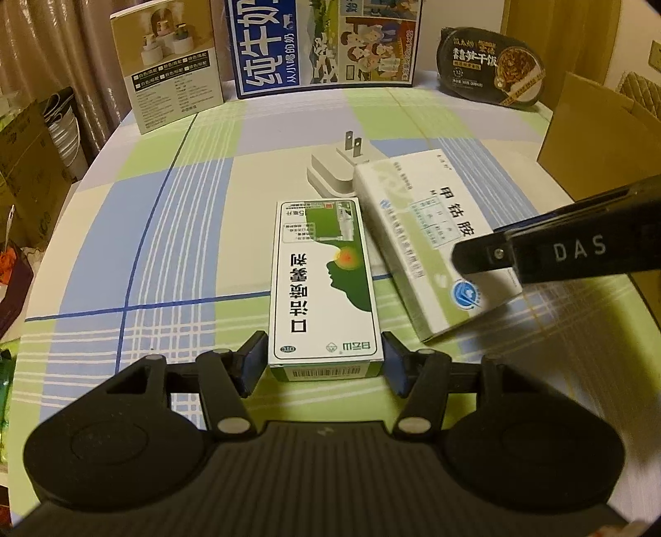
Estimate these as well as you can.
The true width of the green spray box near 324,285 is 5.2 centimeters.
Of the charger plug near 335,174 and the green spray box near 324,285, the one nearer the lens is the green spray box.
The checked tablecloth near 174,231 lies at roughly 23.2 centimeters from the camera.
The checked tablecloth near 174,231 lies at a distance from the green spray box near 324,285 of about 14.9 centimeters.
